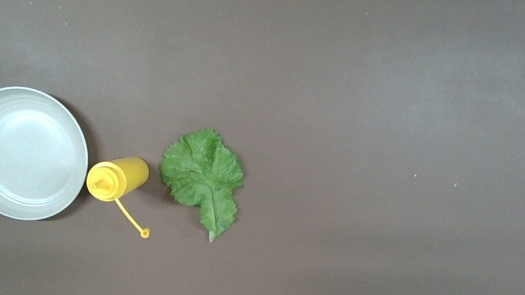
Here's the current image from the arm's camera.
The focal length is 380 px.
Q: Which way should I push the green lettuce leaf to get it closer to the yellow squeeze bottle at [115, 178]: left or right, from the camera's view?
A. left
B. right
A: A.
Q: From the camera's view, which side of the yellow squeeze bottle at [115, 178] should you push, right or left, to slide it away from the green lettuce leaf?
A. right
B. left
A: A.
